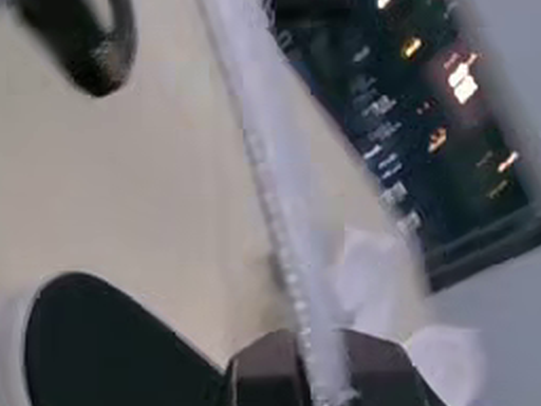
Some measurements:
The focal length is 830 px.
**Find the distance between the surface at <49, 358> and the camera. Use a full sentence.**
From where the picture was taken, the surface at <49, 358> is about 8.9 inches away.

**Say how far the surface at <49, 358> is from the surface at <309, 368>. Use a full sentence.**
The segment joining the surface at <49, 358> and the surface at <309, 368> has a length of 6.6 inches.

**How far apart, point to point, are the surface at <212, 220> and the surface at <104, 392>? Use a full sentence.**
Taking depth into account, the surface at <212, 220> and the surface at <104, 392> are 7.9 inches apart.

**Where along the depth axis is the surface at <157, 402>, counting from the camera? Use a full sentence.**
Along the camera's viewing axis, the surface at <157, 402> is 10.4 inches out.

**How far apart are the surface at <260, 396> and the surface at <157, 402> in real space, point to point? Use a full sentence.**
The surface at <260, 396> and the surface at <157, 402> are 7.8 inches apart.

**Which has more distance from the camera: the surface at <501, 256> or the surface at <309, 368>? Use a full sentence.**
For the surface at <309, 368> versus the surface at <501, 256>, the deeper object is the surface at <501, 256>.

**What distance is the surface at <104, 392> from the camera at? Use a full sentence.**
The surface at <104, 392> appears at a camera distance of 9.5 inches.

